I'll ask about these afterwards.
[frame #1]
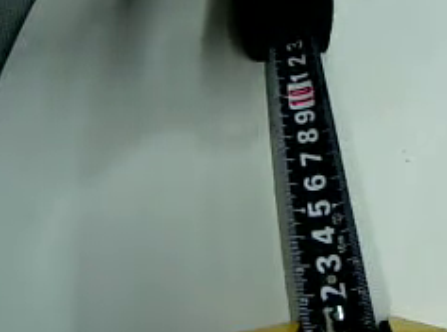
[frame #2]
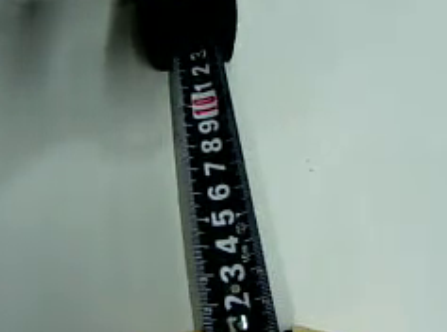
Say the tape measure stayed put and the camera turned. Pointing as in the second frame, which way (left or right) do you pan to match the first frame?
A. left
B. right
A
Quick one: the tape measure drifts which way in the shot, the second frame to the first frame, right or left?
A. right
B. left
A
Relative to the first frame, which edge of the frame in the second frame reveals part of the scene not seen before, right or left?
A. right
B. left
A
